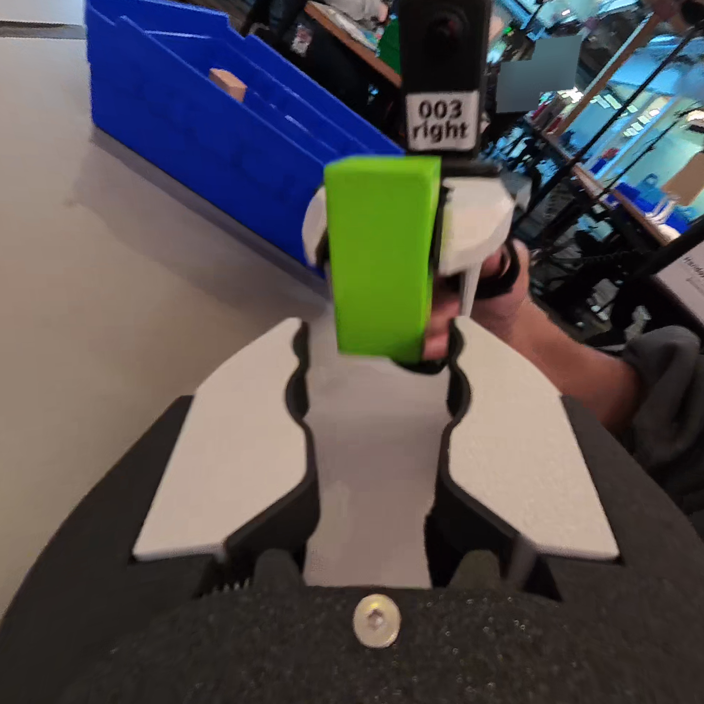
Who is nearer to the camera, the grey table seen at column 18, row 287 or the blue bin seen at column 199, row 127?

The grey table

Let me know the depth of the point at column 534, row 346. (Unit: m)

Around 0.334 m

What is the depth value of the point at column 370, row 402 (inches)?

Around 12.9 in

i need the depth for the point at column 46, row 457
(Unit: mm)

Around 198 mm

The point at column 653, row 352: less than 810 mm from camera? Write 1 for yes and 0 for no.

1

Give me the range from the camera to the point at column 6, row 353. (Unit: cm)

Around 21.9 cm

